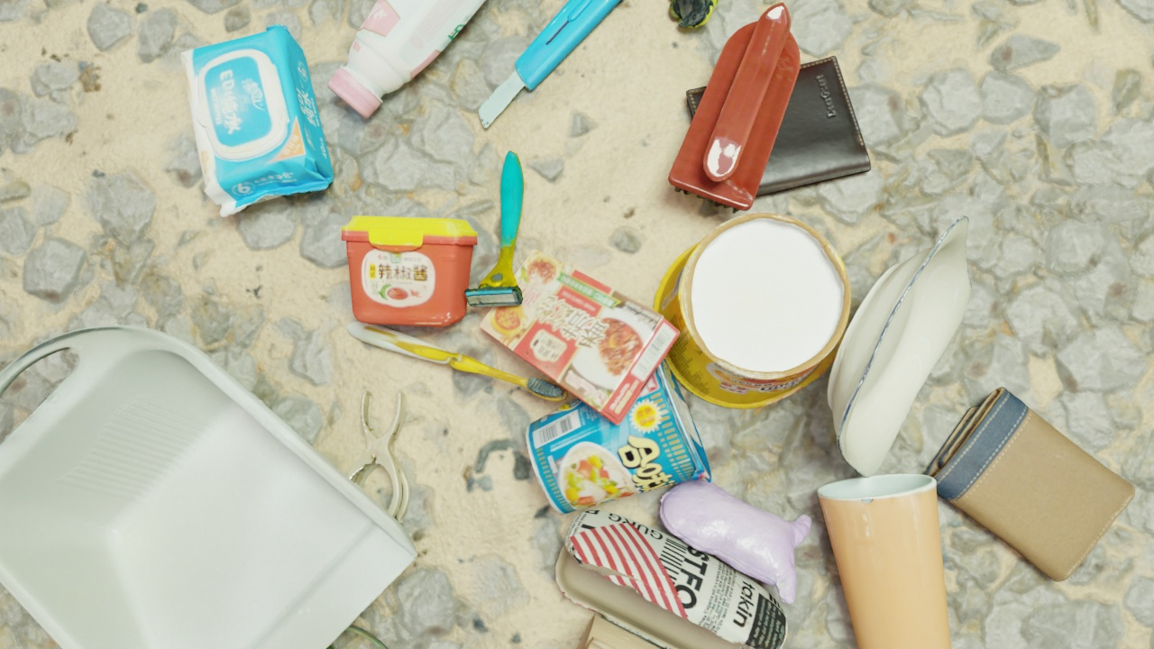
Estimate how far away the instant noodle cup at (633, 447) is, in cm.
58.6
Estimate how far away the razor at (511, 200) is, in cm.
63.4
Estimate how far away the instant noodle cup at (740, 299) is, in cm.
57.7
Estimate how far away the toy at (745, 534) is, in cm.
58.6
